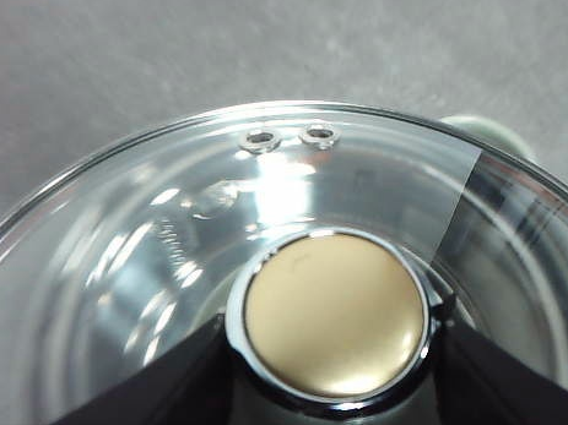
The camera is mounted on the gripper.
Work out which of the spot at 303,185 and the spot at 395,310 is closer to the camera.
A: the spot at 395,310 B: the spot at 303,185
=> A
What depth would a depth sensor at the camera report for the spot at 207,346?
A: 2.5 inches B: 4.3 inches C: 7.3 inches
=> B
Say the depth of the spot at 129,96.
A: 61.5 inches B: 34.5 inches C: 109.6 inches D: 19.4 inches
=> D
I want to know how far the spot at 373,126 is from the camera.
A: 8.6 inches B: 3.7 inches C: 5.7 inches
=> A
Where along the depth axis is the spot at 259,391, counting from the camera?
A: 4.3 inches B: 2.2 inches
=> A
